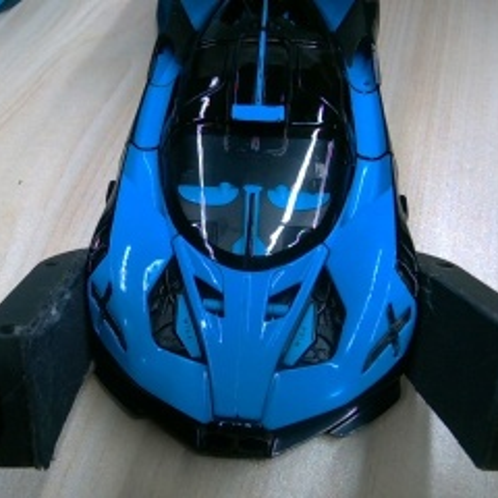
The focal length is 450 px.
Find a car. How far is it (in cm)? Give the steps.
Pixel: (252, 291)
Edge pixels: (96, 228), (407, 228)
Apparent size = 407 − 96 = 311 px
True size ≈ 6.0 cm
Depth = focal length × true size / apparent size = 450 × 6.0 / 311 = 8.7 cm
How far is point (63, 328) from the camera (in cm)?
7.5
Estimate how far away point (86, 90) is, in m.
0.157
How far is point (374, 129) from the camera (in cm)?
9.3
